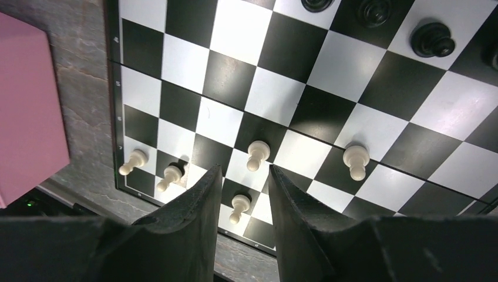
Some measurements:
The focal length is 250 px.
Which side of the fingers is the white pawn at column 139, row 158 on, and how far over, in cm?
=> 9 centimetres to the left or so.
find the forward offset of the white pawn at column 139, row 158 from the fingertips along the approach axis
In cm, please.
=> Around 5 centimetres forward.
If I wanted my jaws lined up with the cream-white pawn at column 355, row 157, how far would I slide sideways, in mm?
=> That's 69 millimetres to the right.
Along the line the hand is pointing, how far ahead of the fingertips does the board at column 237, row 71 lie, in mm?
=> 53 millimetres ahead.
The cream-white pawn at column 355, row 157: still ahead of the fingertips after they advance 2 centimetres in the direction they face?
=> No.
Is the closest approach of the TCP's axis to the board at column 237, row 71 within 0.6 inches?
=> No.
